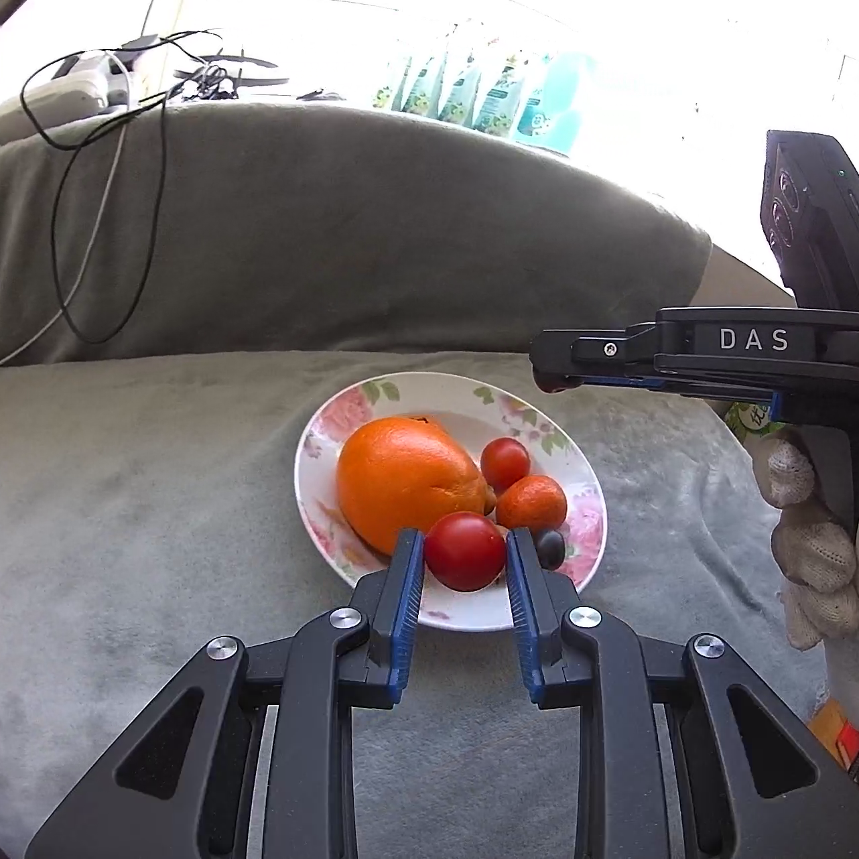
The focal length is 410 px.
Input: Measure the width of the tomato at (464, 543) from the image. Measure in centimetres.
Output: My estimate is 2.4 centimetres.
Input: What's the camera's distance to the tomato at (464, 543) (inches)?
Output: I'd estimate 4.5 inches.
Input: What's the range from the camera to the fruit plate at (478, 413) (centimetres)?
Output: The fruit plate at (478, 413) sits about 28.2 centimetres away.
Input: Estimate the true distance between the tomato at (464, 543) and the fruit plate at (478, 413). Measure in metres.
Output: They're about 0.175 metres apart.
